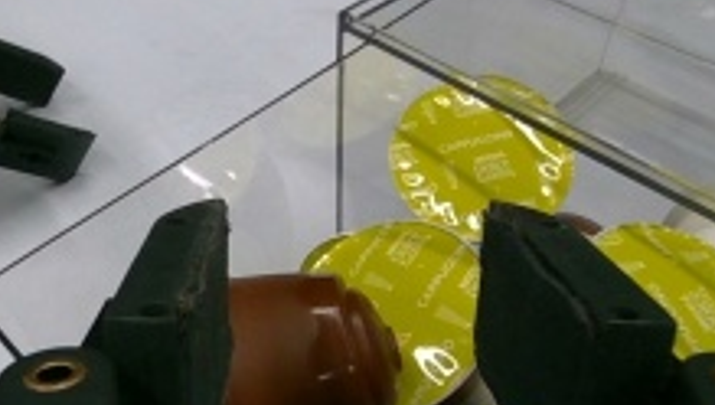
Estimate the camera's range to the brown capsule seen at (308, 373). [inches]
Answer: 5.1
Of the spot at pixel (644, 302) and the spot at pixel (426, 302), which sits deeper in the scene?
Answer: spot at pixel (426, 302)
